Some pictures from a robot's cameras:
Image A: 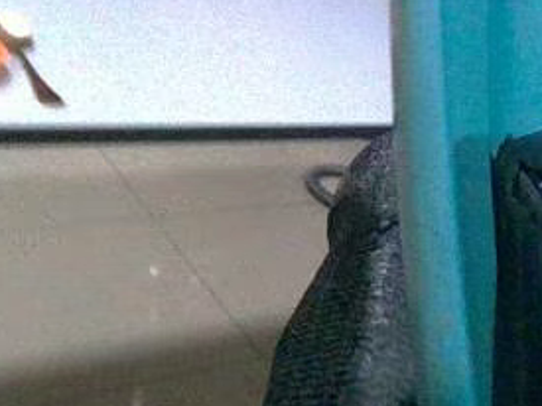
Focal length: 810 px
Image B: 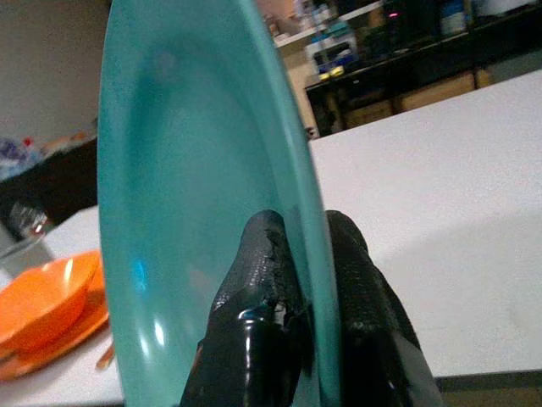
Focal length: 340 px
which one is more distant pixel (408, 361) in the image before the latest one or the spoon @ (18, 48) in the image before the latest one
spoon @ (18, 48) in the image before the latest one

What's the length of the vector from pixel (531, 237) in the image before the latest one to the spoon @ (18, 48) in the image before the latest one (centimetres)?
69.6

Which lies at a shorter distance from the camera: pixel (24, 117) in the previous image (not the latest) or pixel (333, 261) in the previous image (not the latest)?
pixel (333, 261) in the previous image (not the latest)

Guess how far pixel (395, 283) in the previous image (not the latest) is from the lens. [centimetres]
6.9

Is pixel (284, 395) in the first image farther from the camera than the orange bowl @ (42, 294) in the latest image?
nope

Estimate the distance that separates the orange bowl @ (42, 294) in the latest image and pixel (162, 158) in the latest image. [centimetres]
46.5

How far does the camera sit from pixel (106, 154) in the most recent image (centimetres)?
18.5

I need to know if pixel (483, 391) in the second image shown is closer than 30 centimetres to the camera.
yep

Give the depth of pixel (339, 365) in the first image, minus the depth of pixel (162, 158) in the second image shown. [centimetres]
-9.5

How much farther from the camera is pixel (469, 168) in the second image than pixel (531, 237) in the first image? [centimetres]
36.0

